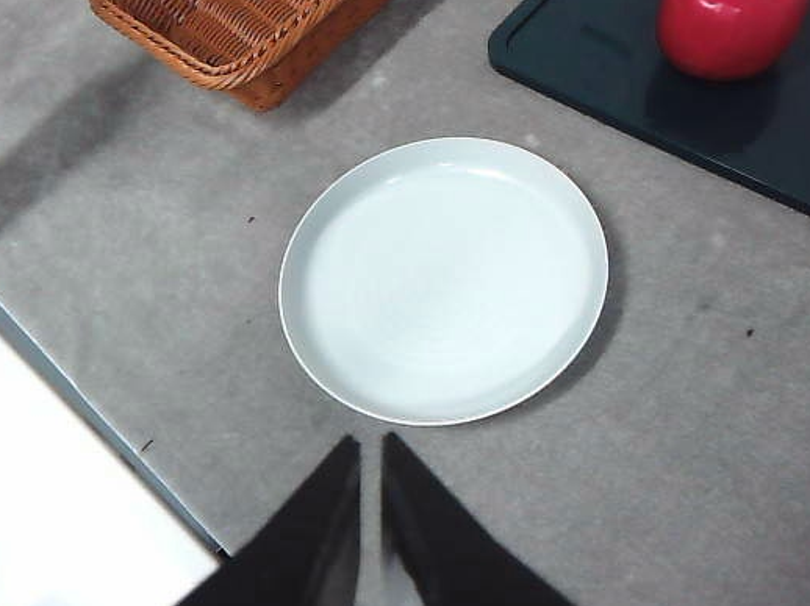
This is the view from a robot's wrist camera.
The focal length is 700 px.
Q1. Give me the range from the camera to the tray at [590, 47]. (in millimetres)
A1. That's 462 millimetres.

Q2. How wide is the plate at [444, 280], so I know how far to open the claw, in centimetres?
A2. Probably around 18.4 centimetres.

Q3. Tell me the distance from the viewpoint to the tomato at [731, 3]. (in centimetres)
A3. 37.3 centimetres from the camera.

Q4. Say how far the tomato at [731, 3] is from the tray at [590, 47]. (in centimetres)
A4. It's about 10.0 centimetres.

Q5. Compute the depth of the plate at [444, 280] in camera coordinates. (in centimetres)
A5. 40.8 centimetres or so.

